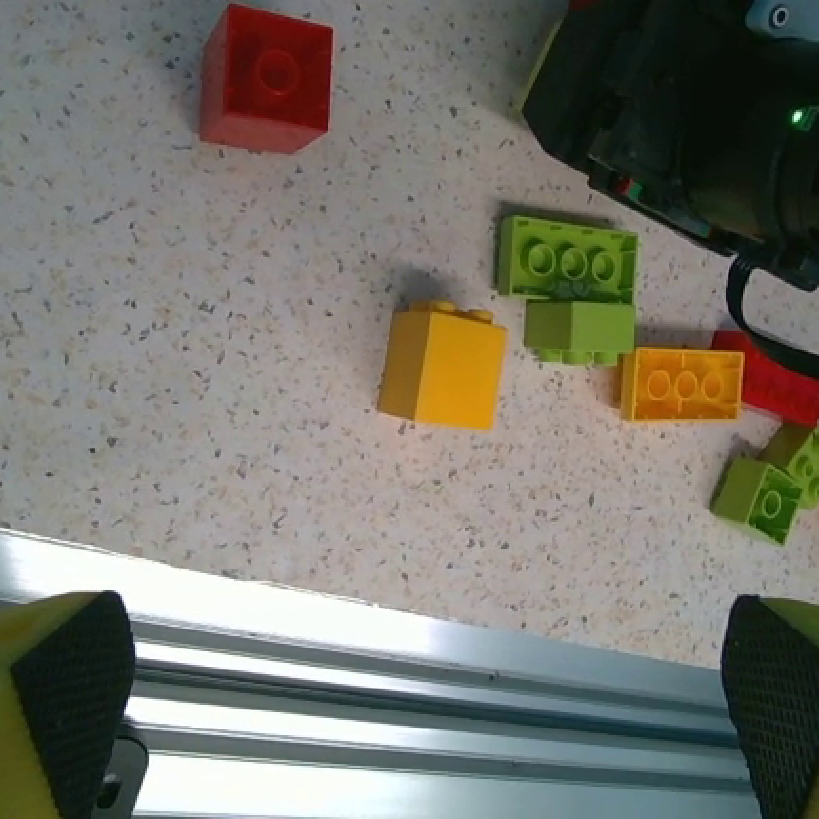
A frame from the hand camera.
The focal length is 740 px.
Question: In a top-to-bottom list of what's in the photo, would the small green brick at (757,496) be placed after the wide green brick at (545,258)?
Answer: yes

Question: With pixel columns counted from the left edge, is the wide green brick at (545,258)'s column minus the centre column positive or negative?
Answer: positive

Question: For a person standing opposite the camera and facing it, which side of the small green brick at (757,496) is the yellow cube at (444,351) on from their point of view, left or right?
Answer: right

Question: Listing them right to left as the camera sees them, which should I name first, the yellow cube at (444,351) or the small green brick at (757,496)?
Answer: the small green brick

